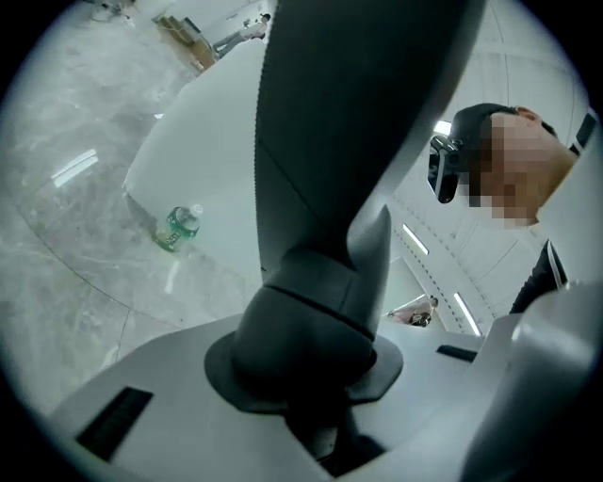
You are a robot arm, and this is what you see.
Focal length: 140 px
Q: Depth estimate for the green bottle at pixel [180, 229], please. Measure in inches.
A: 13.2 inches.
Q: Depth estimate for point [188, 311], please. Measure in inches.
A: 14.6 inches.
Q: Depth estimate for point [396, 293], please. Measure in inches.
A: 170.9 inches.
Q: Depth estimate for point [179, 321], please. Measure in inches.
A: 12.7 inches.
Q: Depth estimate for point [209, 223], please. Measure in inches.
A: 17.3 inches.
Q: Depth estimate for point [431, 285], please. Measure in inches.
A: 144.4 inches.
